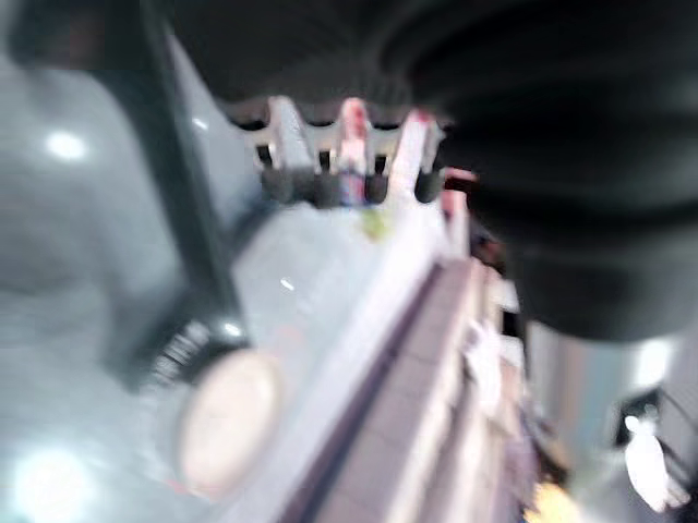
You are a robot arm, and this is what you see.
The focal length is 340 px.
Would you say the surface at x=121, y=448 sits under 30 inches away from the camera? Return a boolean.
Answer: True
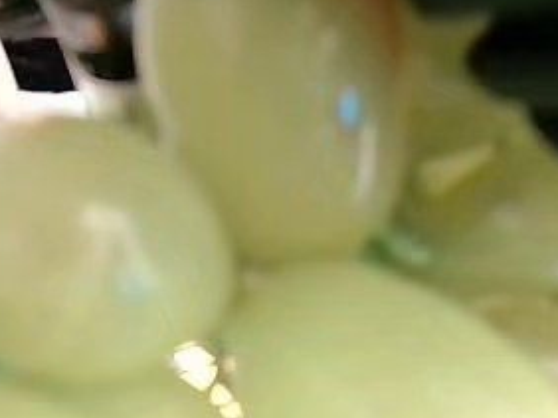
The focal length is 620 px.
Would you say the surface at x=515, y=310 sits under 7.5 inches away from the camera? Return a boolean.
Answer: True
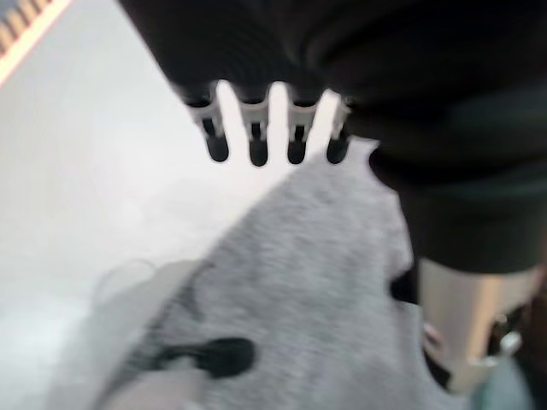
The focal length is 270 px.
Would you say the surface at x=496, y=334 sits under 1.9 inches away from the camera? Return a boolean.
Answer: False
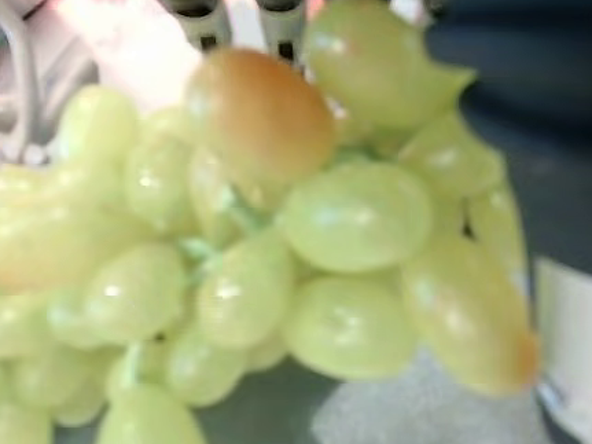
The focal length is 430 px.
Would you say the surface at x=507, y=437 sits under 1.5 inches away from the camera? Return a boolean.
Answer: False
